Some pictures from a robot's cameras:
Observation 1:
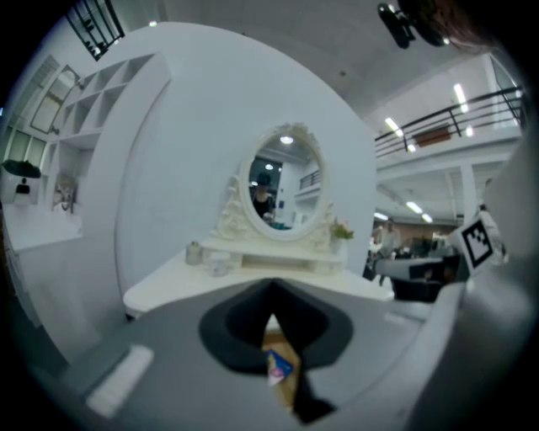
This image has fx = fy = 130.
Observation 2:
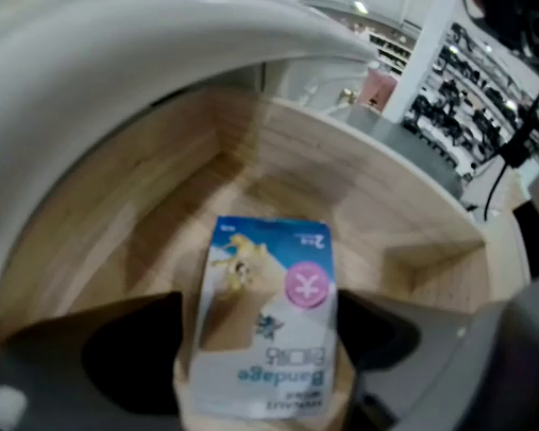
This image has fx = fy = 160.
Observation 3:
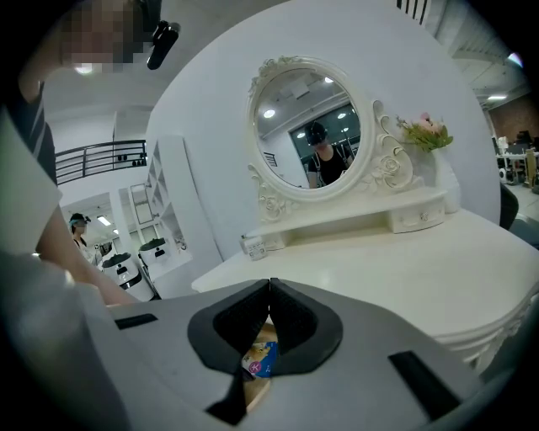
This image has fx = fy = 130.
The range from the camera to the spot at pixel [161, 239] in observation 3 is 167.7 cm.
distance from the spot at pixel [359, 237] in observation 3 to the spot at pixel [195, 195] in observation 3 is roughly 116.2 cm
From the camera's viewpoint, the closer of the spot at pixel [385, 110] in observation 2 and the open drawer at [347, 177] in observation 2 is the open drawer at [347, 177] in observation 2.
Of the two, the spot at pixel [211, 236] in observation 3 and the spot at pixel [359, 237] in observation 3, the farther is the spot at pixel [211, 236] in observation 3.
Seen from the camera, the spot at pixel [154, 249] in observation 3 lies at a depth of 154.7 cm.
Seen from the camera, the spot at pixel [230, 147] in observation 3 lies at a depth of 68.7 cm.
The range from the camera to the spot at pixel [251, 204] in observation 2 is 14.1 cm.
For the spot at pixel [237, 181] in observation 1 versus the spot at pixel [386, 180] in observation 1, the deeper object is the spot at pixel [386, 180] in observation 1.
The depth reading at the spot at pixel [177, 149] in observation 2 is 12.1 cm.
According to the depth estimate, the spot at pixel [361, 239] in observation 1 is 89.2 cm from the camera.
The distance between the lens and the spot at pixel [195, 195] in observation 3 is 100.8 cm.
